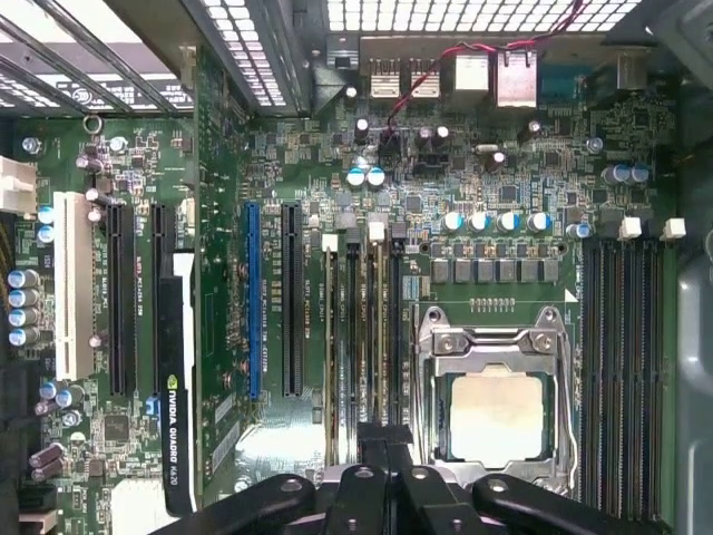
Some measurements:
> How far does point 588,161 lie from the point of view of this shot? Use inches.
around 8.4 inches
> How far does the socket at pixel 496,401 lie from the point of view of this shot? Use inches.
around 8.1 inches
> How far does point 432,359 lie from the point of view of this shot? Use inches.
around 8.2 inches
> How far does point 577,229 lie from the point of view of this shot? Use inches.
around 8.0 inches
> How far does point 606,372 lie from the point of view of this shot? Use inches.
around 8.3 inches
> How far does point 432,74 lie from the point of view of this shot? Use inches.
around 7.7 inches
> For this image, is point 324,410 less than 10 inches away from the camera? Yes or no?
yes
> Compute the depth of point 254,312 in camera coordinates. Use inches.
around 8.1 inches
